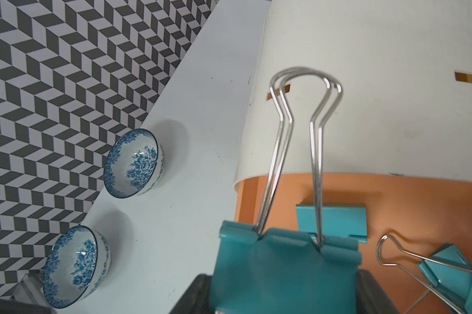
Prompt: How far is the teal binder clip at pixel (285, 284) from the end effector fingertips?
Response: 1.8 cm.

